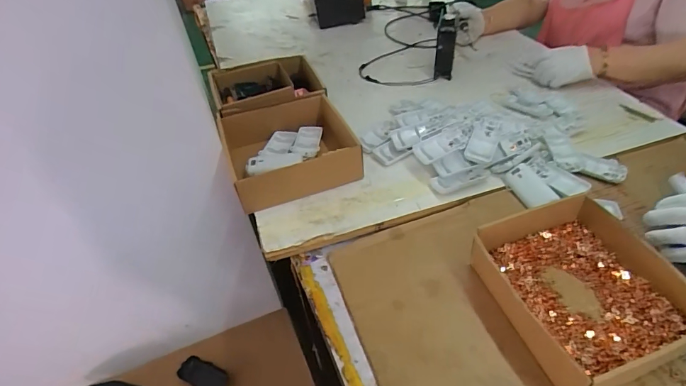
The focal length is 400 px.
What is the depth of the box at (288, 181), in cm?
70.3
